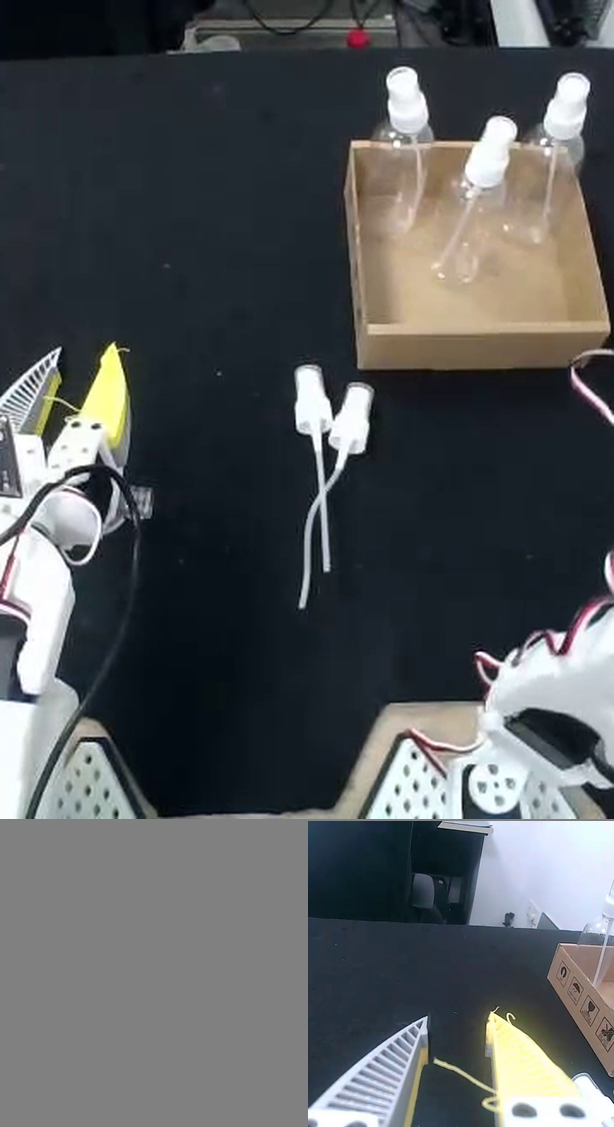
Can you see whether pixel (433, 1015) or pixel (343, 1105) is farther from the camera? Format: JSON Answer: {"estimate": "pixel (433, 1015)"}
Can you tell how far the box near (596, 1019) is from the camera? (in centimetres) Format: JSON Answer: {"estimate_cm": 26.7}
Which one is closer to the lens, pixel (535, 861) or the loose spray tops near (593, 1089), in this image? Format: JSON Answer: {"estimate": "loose spray tops near (593, 1089)"}
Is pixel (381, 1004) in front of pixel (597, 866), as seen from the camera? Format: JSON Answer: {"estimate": true}
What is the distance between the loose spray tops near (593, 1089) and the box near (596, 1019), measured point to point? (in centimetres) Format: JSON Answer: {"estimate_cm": 6.3}
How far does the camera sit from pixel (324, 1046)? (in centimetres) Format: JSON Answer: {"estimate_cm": 24.2}
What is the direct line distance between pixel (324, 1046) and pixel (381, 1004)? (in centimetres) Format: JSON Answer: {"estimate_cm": 6.5}
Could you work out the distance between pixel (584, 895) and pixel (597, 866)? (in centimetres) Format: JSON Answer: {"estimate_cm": 9.7}
